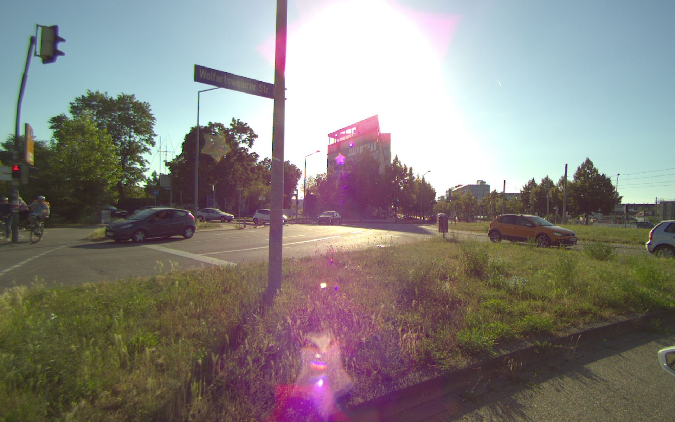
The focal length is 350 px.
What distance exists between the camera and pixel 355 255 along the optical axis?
7.73 metres

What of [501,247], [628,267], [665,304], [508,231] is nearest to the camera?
[665,304]

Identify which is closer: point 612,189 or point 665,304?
point 665,304

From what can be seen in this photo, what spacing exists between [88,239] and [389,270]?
13.2 metres

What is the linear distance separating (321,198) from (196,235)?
1645 inches

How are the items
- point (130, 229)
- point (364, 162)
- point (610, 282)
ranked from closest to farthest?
point (610, 282), point (130, 229), point (364, 162)

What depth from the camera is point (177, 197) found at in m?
52.0

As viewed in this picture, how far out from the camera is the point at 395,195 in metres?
65.0

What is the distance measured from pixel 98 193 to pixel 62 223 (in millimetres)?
5103

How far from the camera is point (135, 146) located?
198 ft

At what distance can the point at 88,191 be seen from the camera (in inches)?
983

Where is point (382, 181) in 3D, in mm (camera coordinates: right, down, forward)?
(7428, -5363, 60566)

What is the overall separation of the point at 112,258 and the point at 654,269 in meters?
11.9

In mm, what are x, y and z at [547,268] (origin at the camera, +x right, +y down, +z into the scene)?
(4249, 1087, 7096)

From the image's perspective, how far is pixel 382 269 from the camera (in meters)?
6.17

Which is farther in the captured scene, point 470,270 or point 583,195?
point 583,195

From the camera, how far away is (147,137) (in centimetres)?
6476

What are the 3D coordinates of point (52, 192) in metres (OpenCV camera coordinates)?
(-17.30, -1.19, 20.83)

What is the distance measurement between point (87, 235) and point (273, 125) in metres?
15.1

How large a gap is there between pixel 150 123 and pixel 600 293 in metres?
71.5

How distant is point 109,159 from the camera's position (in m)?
25.8

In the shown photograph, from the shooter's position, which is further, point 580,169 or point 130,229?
point 580,169

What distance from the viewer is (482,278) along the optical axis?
594 centimetres
